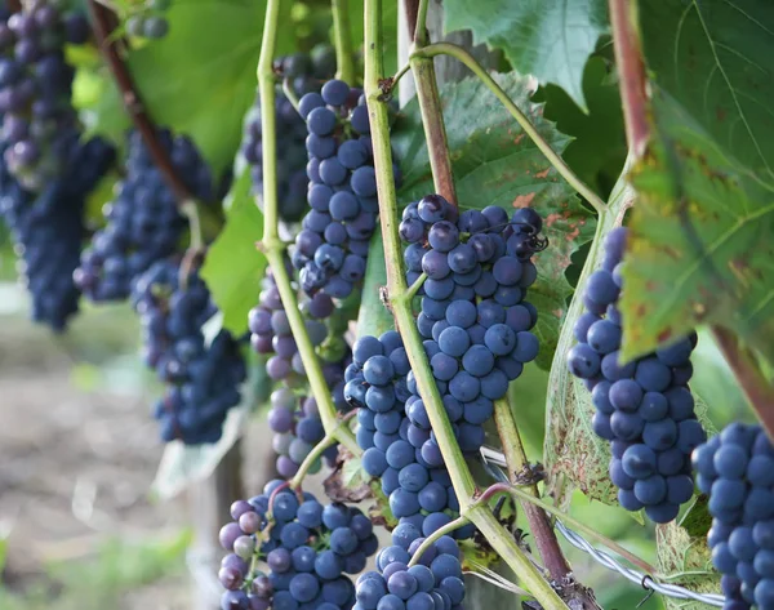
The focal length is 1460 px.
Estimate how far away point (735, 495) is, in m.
0.581
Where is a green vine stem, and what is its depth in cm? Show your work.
Position in the image: (516, 115)
Edge pixels: (439, 43), (604, 208)
Size in the image = sqrt((604 - 439)^2 + (208 - 43)^2) = 233 px
True size: about 12.1 cm
Depth = focal length * true size / size in the image = 1460 * 12.1 / 233 = 75.8 cm
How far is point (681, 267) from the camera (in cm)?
56.1
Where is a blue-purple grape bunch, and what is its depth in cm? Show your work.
Position in the image: (637, 397)
Edge pixels: (609, 232), (671, 519)
Size in the image = sqrt((671 - 609)^2 + (519 - 232)^2) = 294 px
True size: about 12.6 cm
Depth = focal length * true size / size in the image = 1460 * 12.6 / 294 = 62.6 cm
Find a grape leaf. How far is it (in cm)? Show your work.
Position in the image: (574, 399)
Edge pixels: (566, 497), (623, 172)
Size in the image = sqrt((623 - 566)^2 + (497 - 172)^2) = 330 px
True size: about 16.1 cm
Depth = focal length * true size / size in the image = 1460 * 16.1 / 330 = 71.2 cm
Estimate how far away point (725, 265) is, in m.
0.582
